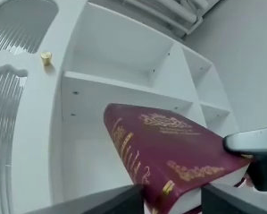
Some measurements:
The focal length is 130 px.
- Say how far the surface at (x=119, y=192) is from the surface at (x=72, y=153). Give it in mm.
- 385 mm
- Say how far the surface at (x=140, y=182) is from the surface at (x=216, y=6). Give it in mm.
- 1593 mm
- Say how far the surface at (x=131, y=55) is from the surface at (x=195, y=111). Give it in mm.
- 396 mm
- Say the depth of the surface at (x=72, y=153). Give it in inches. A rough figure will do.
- 16 in
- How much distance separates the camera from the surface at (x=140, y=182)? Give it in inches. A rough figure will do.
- 4 in
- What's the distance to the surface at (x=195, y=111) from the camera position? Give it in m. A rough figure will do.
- 0.41 m
